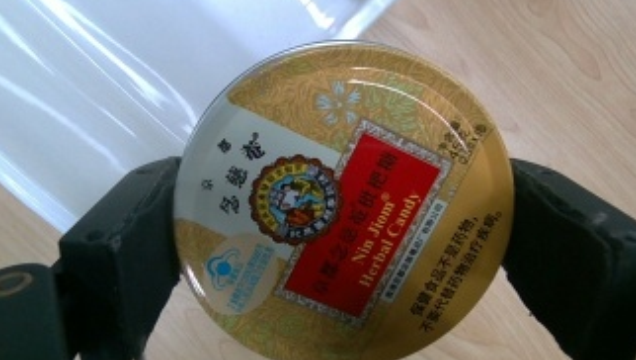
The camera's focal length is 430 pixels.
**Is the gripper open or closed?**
The gripper's jaws are apart, with the round tin between them.

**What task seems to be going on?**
gripping or moving a candy tin

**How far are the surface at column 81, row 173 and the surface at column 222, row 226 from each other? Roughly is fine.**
21 centimetres.

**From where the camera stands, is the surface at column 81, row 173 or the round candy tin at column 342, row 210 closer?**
The round candy tin at column 342, row 210.

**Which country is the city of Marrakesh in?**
Marrakesh is in Morocco.

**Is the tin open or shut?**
shut

